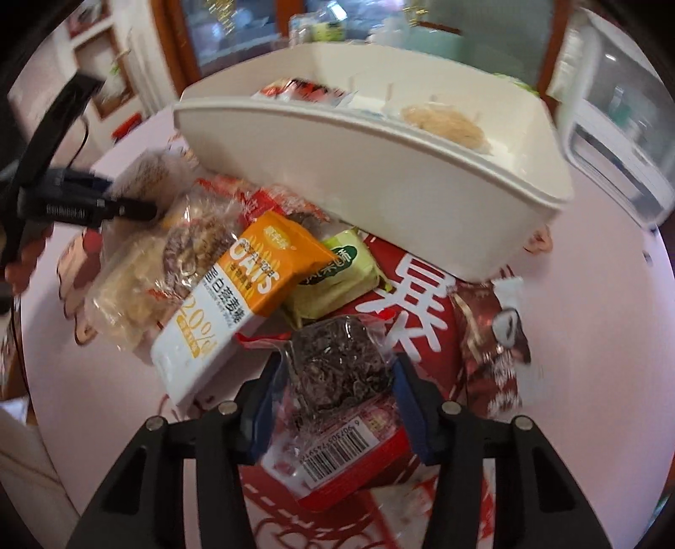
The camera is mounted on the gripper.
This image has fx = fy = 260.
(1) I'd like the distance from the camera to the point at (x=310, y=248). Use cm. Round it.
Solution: 12
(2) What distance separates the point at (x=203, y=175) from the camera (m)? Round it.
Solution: 0.22
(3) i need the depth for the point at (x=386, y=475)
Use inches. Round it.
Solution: 4
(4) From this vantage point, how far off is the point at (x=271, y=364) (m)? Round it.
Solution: 0.10
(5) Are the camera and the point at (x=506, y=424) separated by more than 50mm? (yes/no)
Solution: Yes
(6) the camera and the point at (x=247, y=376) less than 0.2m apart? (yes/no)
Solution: Yes
